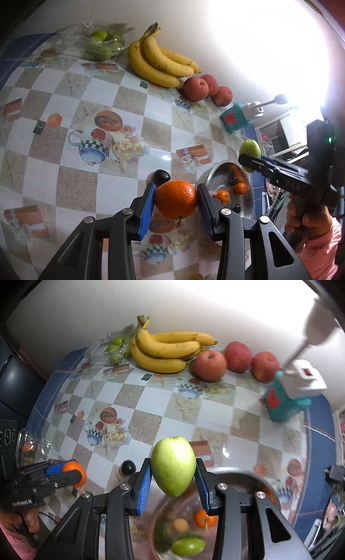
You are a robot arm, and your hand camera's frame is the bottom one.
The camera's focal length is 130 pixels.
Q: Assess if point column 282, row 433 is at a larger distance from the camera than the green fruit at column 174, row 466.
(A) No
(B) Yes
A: (B)
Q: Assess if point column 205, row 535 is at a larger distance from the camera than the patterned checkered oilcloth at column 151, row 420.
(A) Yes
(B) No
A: (B)
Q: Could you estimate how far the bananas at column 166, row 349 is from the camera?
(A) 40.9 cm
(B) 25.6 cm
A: (B)
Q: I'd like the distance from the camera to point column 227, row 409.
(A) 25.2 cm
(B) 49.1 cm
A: (A)
